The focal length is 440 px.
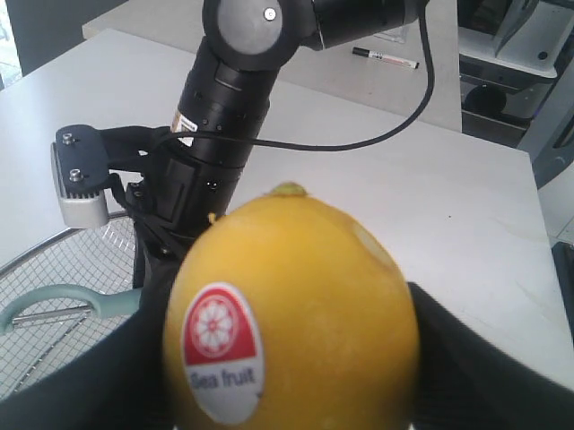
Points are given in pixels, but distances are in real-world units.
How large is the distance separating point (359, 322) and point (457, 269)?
463 mm

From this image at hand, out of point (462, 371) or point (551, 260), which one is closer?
point (462, 371)

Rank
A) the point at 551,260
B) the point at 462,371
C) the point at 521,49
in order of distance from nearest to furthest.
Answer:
the point at 462,371 → the point at 551,260 → the point at 521,49

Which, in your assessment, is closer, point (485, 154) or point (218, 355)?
point (218, 355)

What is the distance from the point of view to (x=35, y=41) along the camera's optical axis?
1123 mm

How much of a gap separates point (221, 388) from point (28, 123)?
0.61m

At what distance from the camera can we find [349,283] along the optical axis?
8.2 centimetres

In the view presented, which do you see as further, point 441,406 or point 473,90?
point 473,90

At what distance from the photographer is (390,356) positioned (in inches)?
3.21

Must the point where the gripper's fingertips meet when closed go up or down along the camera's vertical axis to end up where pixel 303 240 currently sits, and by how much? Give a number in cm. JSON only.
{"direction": "up", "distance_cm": 2.3}

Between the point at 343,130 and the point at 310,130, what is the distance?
0.05 meters

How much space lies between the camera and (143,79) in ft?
2.31

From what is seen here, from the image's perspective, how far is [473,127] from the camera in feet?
6.10

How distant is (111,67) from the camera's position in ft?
2.36

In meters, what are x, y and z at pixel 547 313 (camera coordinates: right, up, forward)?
(0.280, -0.126, 0.476)

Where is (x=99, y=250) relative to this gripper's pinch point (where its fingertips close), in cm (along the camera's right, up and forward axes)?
(-17.5, -1.9, 29.3)

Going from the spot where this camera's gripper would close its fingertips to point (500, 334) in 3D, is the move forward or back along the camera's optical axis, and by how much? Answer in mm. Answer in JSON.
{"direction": "forward", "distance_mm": 326}

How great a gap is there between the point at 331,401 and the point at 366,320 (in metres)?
0.01

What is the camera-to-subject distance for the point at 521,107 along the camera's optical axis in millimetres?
1934

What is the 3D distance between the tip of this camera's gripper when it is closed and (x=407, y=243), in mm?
425

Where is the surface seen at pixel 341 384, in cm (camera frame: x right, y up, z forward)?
(1.0, -3.3, 7.7)

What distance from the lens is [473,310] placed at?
1.516ft

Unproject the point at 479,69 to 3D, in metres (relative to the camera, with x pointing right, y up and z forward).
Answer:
(0.833, 0.541, 1.914)

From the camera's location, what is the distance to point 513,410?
0.06m

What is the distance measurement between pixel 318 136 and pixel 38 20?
85.4 cm

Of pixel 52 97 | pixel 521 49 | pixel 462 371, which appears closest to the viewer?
pixel 462 371
